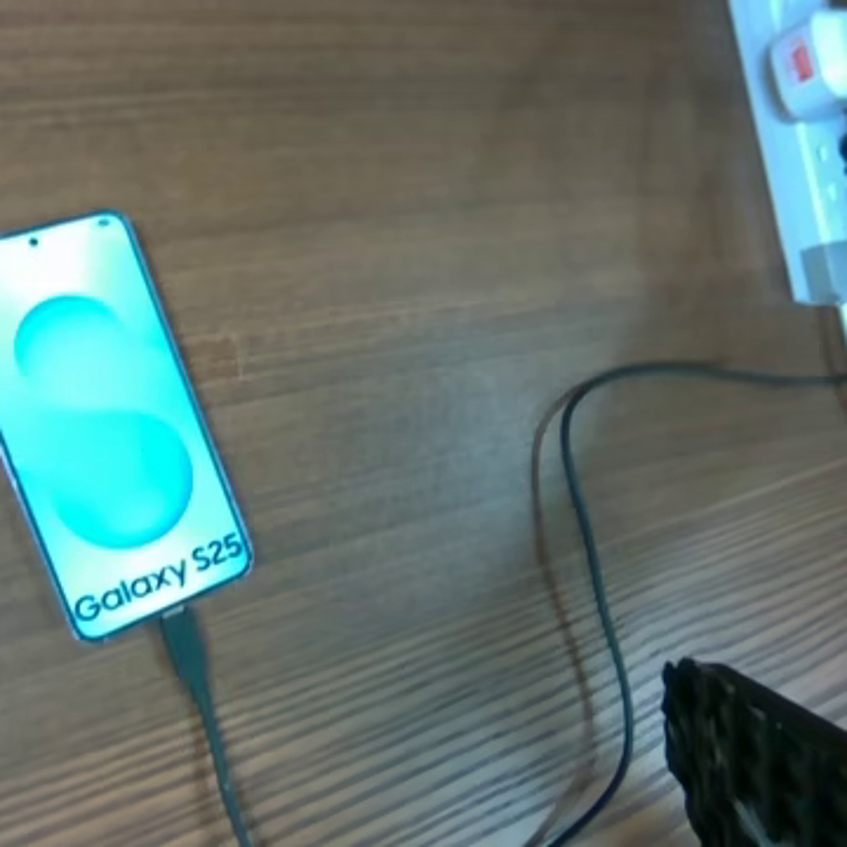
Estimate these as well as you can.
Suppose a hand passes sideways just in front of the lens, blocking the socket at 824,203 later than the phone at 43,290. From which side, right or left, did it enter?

left

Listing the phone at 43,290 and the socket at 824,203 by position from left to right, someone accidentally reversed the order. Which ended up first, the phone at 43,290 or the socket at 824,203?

the socket

